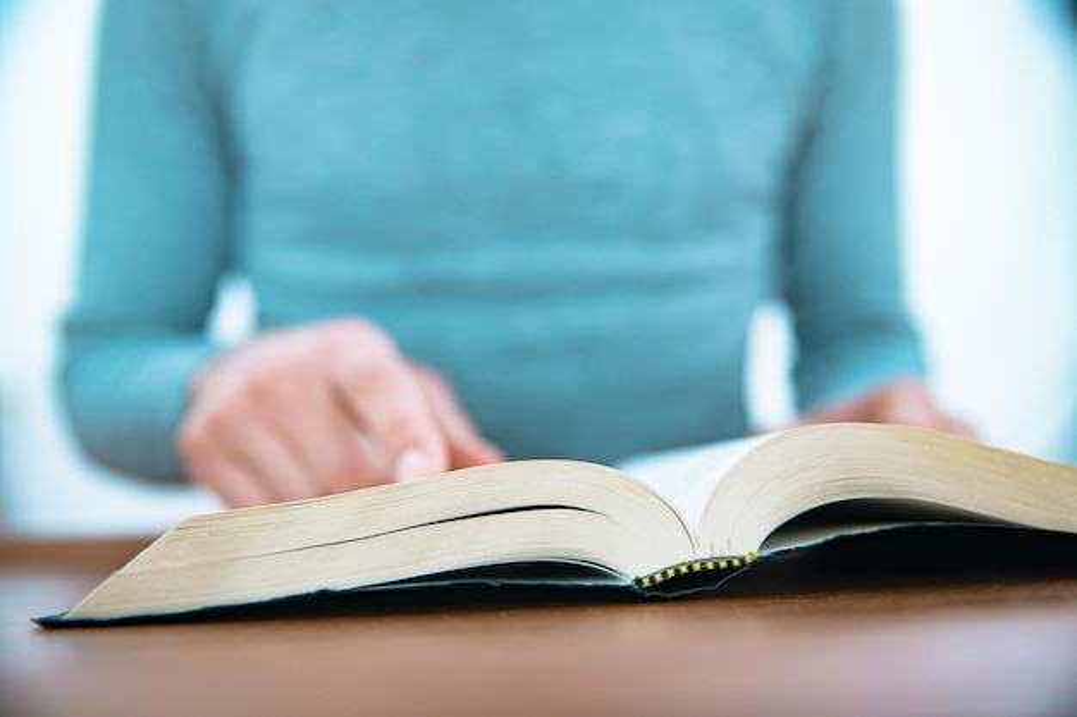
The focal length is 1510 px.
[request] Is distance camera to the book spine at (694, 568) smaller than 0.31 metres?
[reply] nope
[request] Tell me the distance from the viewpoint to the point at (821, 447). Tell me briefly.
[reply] Approximately 0.486 metres.
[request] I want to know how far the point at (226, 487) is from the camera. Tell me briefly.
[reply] Maybe 0.704 metres.
